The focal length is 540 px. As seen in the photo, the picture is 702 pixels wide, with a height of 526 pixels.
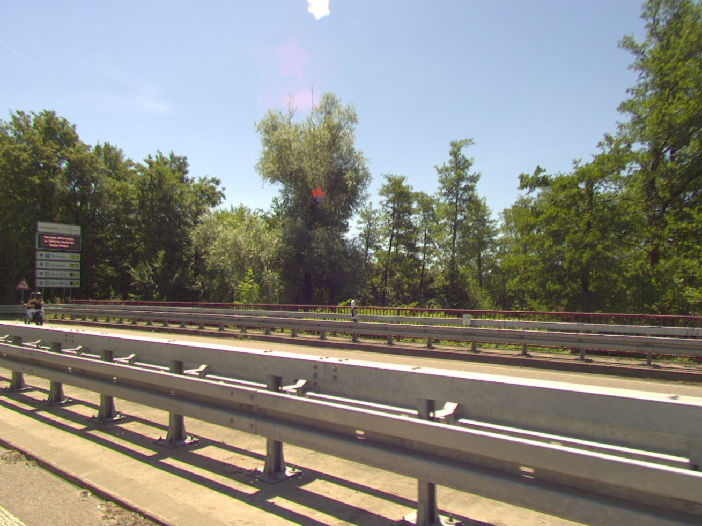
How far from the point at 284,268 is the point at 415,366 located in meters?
22.3

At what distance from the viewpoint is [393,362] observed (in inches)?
534

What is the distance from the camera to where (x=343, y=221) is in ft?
113

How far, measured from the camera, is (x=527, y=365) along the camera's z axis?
12.4 m

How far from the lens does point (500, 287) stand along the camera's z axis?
46.9 metres

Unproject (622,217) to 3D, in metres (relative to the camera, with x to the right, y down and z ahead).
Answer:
(11.52, -1.88, 23.27)

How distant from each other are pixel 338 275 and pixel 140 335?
14581mm

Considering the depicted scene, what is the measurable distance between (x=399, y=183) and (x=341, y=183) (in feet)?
18.3

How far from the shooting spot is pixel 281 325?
1821 cm

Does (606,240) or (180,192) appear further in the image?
(180,192)

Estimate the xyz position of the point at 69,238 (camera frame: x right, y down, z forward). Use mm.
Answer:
(-21789, -1859, 40693)

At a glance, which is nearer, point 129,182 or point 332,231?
point 332,231

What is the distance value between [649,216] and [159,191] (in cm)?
3077

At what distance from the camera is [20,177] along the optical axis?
1505 inches

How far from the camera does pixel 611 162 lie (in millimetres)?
23090

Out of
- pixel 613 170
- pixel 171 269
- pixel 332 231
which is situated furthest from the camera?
pixel 171 269

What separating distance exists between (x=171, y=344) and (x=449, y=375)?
33.8ft

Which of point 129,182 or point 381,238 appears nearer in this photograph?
point 381,238

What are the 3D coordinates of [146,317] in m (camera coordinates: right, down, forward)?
(-9.17, 2.39, 23.52)

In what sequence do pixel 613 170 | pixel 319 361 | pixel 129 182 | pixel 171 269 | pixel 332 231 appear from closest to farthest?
pixel 319 361
pixel 613 170
pixel 332 231
pixel 171 269
pixel 129 182

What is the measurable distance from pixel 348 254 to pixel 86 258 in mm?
24876

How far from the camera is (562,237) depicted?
85.0 feet

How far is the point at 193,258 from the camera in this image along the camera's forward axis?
39.7 m
